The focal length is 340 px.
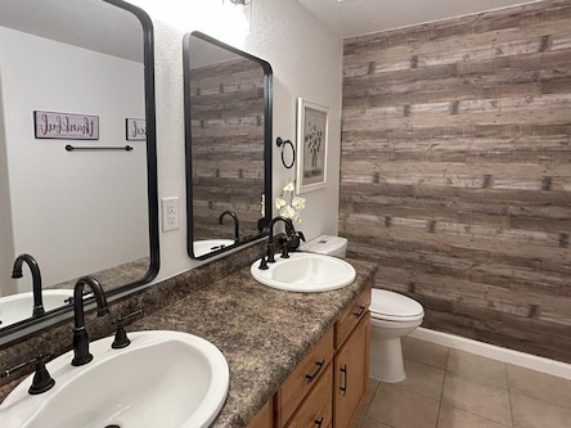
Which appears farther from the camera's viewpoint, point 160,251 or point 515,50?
point 515,50

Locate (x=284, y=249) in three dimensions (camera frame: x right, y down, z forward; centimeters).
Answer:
(-1, 18, 178)

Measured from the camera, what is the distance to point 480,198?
2.34 meters

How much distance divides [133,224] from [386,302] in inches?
63.5

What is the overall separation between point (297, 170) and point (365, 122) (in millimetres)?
856

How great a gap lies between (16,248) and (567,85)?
109 inches

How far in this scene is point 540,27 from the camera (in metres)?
2.05

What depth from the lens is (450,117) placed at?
2340 millimetres

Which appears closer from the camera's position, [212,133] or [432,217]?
[212,133]

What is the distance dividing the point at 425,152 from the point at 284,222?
123 centimetres

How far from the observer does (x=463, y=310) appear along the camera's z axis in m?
2.51

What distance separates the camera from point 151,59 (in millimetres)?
1099

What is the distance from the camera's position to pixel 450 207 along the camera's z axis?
2431 millimetres

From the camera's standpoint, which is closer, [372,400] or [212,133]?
[212,133]

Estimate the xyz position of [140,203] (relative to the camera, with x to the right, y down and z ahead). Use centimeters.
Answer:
(-51, -4, 116)

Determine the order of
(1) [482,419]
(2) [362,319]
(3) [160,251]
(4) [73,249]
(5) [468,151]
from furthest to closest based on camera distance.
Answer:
(5) [468,151]
(1) [482,419]
(2) [362,319]
(3) [160,251]
(4) [73,249]

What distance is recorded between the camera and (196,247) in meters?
1.38

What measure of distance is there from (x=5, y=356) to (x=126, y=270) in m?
0.38

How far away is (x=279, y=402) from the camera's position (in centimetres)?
99

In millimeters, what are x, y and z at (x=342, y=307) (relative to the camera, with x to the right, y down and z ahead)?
(210, 345, 1317)

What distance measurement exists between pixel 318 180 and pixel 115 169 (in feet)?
5.09

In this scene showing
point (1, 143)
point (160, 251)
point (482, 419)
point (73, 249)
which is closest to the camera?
point (1, 143)

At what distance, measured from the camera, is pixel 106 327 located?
103 cm
